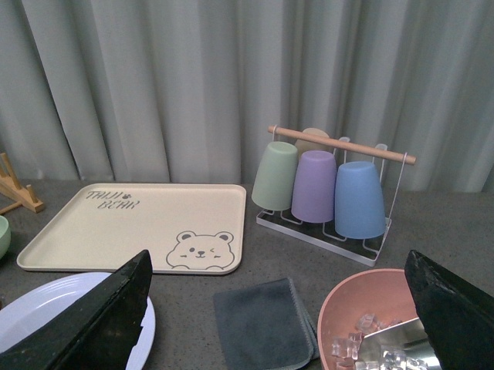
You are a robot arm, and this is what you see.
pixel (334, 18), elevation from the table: 0.357 m
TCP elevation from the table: 0.300 m
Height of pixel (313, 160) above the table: 0.163 m
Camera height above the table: 0.371 m
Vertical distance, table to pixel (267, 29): 0.337 m
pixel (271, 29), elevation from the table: 0.337 m
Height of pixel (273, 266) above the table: 0.000 m
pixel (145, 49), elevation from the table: 0.304 m
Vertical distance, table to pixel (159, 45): 0.310 m
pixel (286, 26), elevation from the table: 0.344 m
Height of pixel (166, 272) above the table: 0.000 m
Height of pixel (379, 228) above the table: 0.081 m
